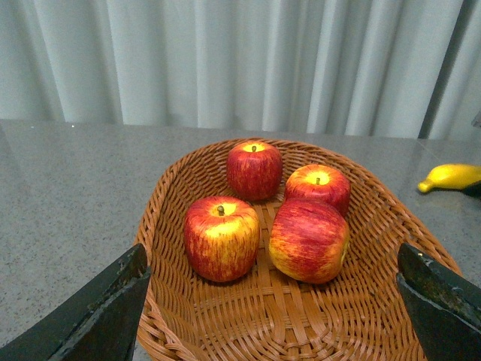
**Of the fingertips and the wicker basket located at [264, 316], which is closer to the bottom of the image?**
the wicker basket located at [264, 316]

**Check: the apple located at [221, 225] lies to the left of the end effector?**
yes

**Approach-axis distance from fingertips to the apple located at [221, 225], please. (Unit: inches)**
4

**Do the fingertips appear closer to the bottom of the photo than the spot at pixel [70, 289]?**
no

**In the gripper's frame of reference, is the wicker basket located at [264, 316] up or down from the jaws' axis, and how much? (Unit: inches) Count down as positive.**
6

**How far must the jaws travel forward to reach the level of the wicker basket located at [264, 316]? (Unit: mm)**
77

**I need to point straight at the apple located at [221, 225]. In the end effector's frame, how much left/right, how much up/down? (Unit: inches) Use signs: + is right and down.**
(-1, 3)

